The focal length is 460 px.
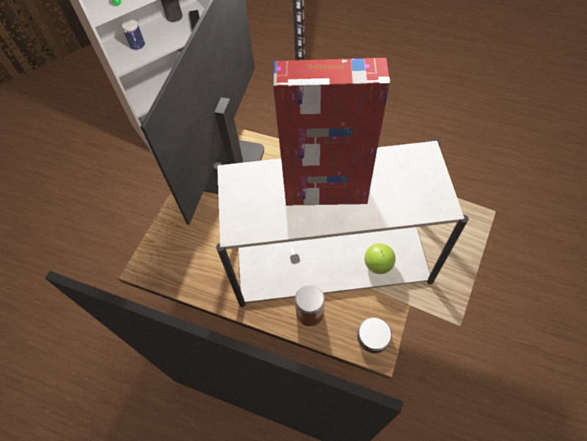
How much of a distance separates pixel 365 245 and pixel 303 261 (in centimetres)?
18.3

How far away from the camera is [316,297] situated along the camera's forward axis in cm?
112.4

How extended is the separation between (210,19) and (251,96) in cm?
176.3

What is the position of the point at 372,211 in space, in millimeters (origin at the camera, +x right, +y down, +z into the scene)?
(169, -20, 980)

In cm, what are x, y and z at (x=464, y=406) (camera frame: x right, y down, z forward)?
(70.2, 76.0, 187.5)

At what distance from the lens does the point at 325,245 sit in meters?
1.300

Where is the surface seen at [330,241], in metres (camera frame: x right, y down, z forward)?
(0.106, 0.060, 1.307)

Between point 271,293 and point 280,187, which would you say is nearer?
point 280,187

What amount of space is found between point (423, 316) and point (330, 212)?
1286 millimetres

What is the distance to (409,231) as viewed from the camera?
131.3 centimetres

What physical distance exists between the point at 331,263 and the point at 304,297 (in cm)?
18.0

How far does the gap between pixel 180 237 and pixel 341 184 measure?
2.037 feet

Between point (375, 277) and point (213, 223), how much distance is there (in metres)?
0.500

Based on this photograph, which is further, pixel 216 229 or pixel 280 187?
pixel 216 229

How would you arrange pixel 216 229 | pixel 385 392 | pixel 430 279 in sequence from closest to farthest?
pixel 430 279 → pixel 216 229 → pixel 385 392

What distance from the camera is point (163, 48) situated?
7.355 ft

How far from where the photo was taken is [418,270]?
125.0 cm

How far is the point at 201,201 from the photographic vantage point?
141.7cm

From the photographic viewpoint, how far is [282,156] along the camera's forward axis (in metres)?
0.850

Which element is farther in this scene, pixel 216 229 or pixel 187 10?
pixel 187 10

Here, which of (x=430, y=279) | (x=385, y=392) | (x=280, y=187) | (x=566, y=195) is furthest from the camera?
(x=566, y=195)

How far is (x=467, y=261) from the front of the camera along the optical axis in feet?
4.179

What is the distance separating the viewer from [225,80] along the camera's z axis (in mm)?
1264
